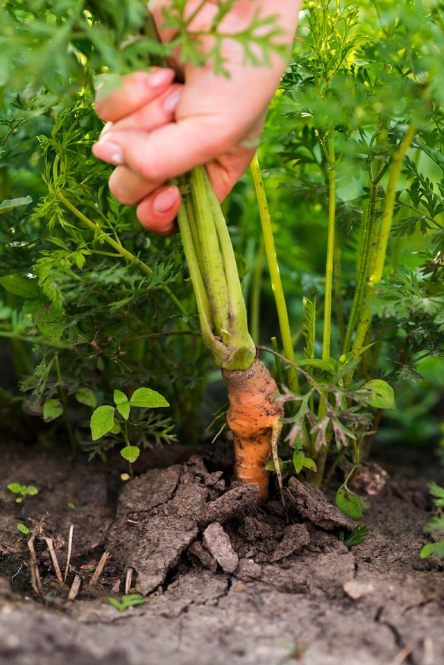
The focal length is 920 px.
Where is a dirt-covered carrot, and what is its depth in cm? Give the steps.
Pixel: (227, 331)
Opposite edges: (191, 173), (266, 494)
Span in pixels = √((266 − 191)² + (494 − 173)²) = 330 px
True span ≈ 18.9 cm
Distance = focal length × true span / span in pixels = 920 × 18.9 / 330 = 52.7 cm
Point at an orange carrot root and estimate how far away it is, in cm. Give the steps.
Pixel: (252, 421)
Opposite edges: (255, 359), (261, 498)
Span in pixels = √((261 − 255)² + (498 − 359)²) = 139 px
True span ≈ 8.4 cm
Distance = focal length × true span / span in pixels = 920 × 8.4 / 139 = 55.6 cm
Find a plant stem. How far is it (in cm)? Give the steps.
Pixel: (380, 242)
Opposite edges: (349, 381), (409, 127)
Span in pixels = √((409 − 349)² + (381 − 127)²) = 261 px
True span ≈ 14.5 cm
Distance = focal length × true span / span in pixels = 920 × 14.5 / 261 = 51.1 cm
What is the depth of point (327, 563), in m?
0.517
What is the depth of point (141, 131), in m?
0.483
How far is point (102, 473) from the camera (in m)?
0.646
